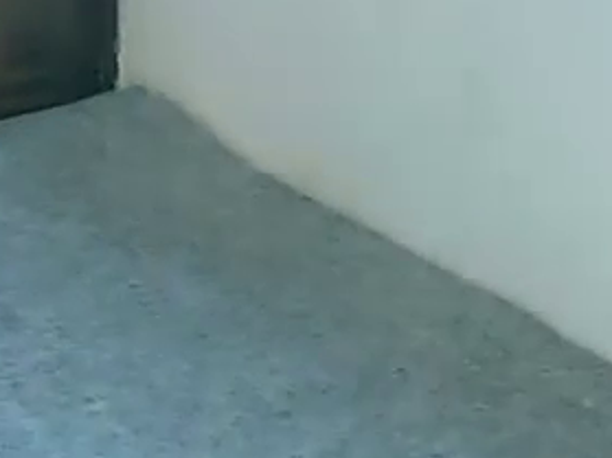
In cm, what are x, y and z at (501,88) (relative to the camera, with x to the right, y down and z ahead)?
(9.4, -6.7, 48.4)

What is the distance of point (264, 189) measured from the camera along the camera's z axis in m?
0.59

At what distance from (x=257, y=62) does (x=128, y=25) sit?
128 mm

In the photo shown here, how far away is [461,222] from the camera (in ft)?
1.73

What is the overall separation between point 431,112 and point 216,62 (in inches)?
6.67

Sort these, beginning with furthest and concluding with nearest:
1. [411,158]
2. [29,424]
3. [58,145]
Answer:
[58,145]
[411,158]
[29,424]

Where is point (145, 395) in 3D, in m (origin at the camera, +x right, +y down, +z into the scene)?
(-0.071, 0.073, 0.431)

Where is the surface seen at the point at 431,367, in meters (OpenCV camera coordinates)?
(0.059, 0.065, 0.463)

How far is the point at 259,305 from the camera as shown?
1.622 feet

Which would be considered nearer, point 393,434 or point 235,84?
point 393,434

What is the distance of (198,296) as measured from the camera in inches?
19.52

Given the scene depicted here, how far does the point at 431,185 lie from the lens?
21.04 inches

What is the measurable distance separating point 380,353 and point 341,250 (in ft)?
0.29

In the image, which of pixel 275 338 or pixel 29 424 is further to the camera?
pixel 275 338

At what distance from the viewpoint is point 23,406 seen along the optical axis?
419mm

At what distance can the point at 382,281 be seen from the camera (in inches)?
20.49

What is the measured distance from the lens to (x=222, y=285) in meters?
0.51

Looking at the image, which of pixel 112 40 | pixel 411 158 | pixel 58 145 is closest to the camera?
pixel 411 158

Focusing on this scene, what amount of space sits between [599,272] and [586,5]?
125 mm

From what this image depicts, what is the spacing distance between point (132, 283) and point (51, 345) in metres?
0.06

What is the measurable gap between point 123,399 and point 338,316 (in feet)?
0.39

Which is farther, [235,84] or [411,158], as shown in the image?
[235,84]

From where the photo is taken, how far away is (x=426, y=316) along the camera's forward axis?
1.634ft
